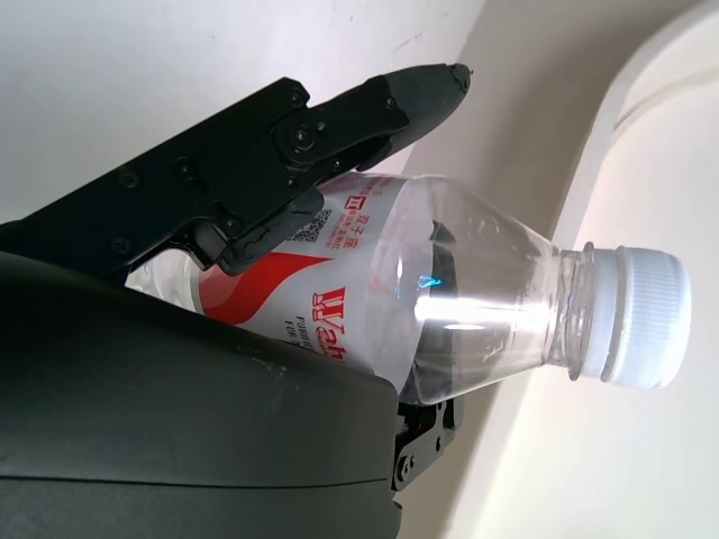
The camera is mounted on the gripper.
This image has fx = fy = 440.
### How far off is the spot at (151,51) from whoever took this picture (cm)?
Around 21.7cm.

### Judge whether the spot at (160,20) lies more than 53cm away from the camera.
No.

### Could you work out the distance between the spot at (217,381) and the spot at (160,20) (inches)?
Around 8.7in.

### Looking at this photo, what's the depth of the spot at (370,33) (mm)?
Around 432mm.

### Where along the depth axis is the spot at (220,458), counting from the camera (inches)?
Around 2.4in.

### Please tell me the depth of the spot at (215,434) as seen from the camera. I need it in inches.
Around 2.4in.

